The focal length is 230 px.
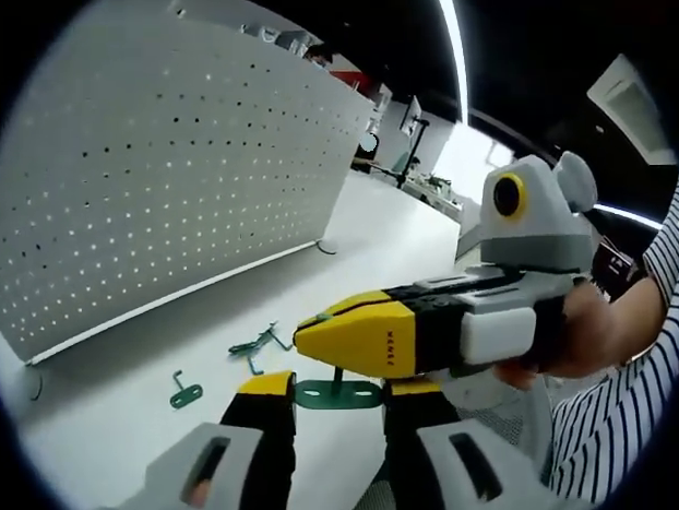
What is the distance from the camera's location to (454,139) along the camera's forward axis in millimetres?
4248

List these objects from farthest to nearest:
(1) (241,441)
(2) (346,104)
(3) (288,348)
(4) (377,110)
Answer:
(4) (377,110)
(2) (346,104)
(3) (288,348)
(1) (241,441)

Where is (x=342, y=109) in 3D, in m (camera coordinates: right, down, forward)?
(0.006, -0.269, 0.367)

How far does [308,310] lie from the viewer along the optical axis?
0.381 meters

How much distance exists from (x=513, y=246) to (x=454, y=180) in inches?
205.96

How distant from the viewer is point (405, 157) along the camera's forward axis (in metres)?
1.991

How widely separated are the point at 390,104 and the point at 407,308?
18.710ft

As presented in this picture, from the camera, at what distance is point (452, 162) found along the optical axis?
4.382 meters

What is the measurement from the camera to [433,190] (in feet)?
10.740

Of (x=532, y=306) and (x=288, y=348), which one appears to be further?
(x=288, y=348)

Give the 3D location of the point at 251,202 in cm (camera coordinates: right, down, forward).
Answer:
(-13.5, -8.2, 33.3)

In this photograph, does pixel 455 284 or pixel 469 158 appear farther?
pixel 469 158

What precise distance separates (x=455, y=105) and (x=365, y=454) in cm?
541.5

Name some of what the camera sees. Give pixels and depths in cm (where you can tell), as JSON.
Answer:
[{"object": "thin green hook stem", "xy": [336, 376]}, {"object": "flat green mounting plate", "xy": [357, 395], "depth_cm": 9.4}, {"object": "white table", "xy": [106, 427]}, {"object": "large white pegboard", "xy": [150, 176], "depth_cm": 17.5}, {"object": "striped sleeve", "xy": [644, 386]}]

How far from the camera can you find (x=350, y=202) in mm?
1013

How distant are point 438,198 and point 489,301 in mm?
3392

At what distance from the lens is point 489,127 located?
3.735 m

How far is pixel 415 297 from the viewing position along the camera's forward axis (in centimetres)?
10.6
